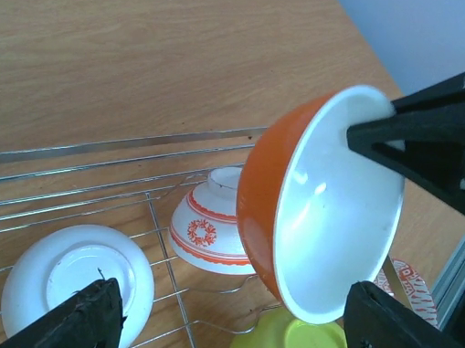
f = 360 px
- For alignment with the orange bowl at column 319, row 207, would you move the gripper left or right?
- Right.
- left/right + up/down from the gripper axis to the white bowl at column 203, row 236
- Left: 2.4 cm; down: 9.6 cm.
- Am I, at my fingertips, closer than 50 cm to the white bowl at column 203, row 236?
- Yes.
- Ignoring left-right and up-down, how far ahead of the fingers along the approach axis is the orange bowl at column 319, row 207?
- 12.5 cm.
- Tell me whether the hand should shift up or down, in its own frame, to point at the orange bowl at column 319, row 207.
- Down.
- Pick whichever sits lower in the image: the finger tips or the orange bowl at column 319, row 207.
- The finger tips.
